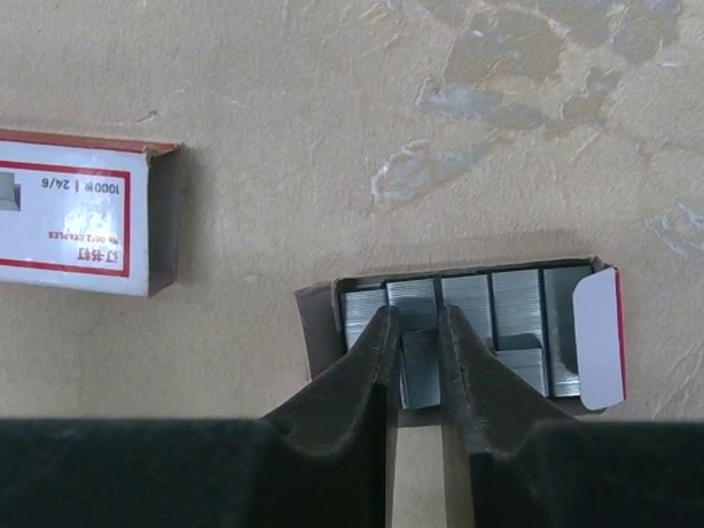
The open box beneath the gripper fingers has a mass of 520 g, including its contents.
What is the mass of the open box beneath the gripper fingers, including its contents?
The open box and its contents have a mass of 520 g.
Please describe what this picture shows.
Dark gripper fingers are positioned over an open box holding silvery staple strips on a worn beige surface, with a white box bordered in red at the left.
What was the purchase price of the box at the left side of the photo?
The photo cannot show that.
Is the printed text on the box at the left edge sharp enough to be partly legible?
Yes, partly legible.
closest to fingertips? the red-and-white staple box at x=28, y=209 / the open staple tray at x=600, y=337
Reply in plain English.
Of the red-and-white staple box at x=28, y=209 and the open staple tray at x=600, y=337, the one closer to the gripper's fingertips is the open staple tray.
